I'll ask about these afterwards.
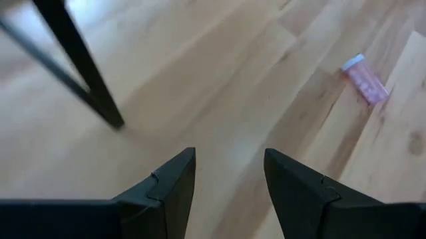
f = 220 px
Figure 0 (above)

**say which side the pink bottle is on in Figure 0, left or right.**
right

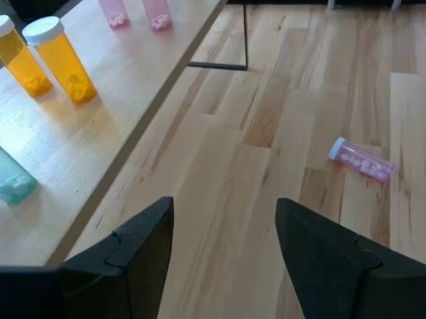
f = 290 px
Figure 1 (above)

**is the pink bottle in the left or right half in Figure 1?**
right

